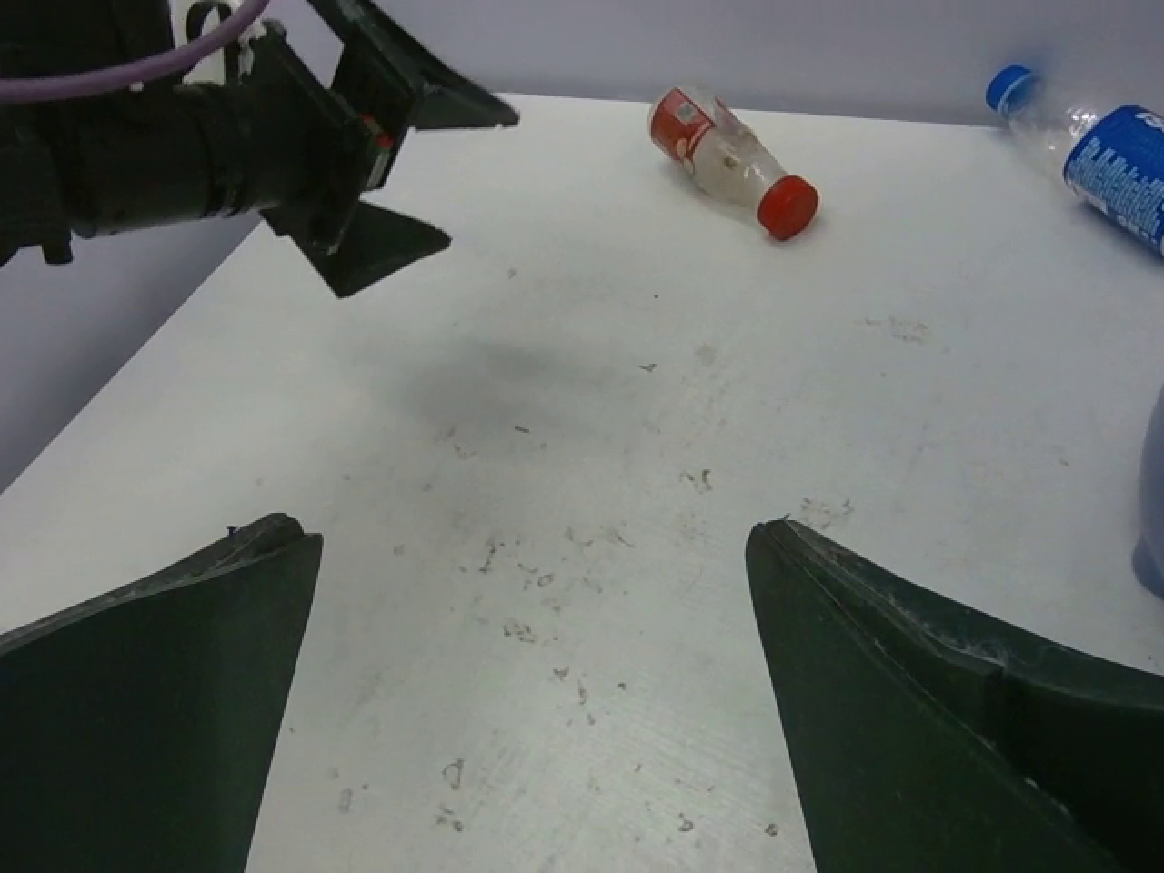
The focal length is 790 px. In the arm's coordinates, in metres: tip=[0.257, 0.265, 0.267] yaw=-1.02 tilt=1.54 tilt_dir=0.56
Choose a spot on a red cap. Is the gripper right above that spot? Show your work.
Red cap: at (790, 204)
Spot straight below the gripper: (706, 831)
Gap right in the image ≈ 0.109 m
Gap up in the image ≈ 0.370 m
Image right, in the arm's axes = (cos(yaw), sin(yaw)) = (cos(-1.02), sin(-1.02)) = (0.523, -0.852)
Image up, in the arm's axes = (-sin(yaw), cos(yaw)) = (0.852, 0.523)
Move = gap right × image right + gap up × image up = 0.109 × (0.523, -0.852) + 0.370 × (0.852, 0.523) = (0.372, 0.101) m
Goal = tip + move = (0.257, 0.265) + (0.372, 0.101) = (0.629, 0.366) m
Distance to move = √(0.372² + 0.101²) = 0.385 m
Lined up (within 0.02 m)? 0.385 ≥ 0.02, so no
